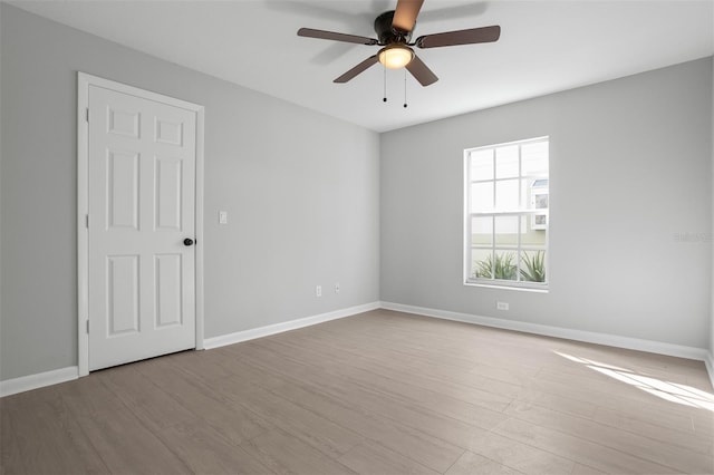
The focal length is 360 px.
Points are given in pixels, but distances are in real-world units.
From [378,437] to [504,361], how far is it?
1660mm

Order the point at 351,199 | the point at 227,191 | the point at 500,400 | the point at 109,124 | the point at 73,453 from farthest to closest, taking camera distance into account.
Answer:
the point at 351,199, the point at 227,191, the point at 109,124, the point at 500,400, the point at 73,453

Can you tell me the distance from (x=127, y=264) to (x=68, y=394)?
3.30ft

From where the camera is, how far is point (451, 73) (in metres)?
3.43

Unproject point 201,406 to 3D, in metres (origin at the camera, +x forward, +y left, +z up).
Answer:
(2.30, 0.98, -1.07)

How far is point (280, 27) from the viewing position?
8.95 feet

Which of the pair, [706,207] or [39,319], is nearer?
[39,319]

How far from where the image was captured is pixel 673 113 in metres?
3.29

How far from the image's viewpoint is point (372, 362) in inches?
123

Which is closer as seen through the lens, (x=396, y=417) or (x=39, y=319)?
(x=396, y=417)

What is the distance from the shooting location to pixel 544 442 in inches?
74.5

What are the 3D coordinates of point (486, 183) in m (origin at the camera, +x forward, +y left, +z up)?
(4.62, -1.65, 0.69)

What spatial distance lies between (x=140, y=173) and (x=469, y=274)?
12.6 ft

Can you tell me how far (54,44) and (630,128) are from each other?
4.93 meters

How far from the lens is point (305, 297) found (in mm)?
4445

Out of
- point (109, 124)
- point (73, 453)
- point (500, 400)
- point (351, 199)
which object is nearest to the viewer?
point (73, 453)

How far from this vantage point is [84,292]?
9.10 feet

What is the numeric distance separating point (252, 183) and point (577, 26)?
315 centimetres

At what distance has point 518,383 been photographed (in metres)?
2.67

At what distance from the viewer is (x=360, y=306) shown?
5211 mm

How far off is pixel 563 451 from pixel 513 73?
3103 millimetres

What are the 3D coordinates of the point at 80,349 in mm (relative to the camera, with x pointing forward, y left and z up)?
(2742, 2081, -845)

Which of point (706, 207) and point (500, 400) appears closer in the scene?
point (500, 400)
